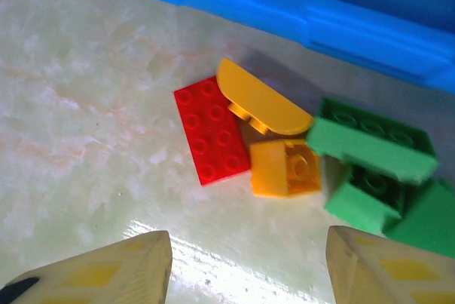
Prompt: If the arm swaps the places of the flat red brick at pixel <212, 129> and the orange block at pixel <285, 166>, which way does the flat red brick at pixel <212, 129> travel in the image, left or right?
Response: right

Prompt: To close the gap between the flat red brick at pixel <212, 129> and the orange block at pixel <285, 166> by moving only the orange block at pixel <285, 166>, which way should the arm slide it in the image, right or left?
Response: left

